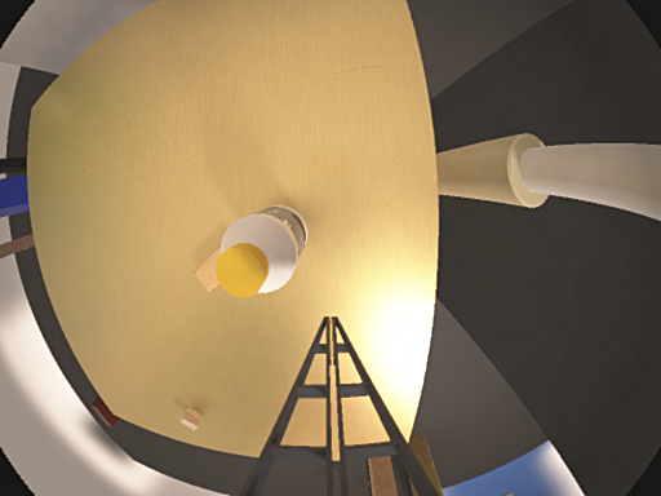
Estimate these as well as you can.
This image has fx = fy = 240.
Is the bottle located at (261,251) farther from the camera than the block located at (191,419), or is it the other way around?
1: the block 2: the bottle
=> 1
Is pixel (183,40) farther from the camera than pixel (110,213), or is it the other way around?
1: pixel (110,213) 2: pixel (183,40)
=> 1
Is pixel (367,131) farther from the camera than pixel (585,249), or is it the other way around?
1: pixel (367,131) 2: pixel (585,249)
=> 2
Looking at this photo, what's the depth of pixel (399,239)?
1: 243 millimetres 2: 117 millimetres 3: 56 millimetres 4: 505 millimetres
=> 1
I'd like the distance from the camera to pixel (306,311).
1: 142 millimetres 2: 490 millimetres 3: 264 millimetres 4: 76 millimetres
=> 3
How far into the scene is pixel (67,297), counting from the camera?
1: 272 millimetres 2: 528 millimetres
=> 1
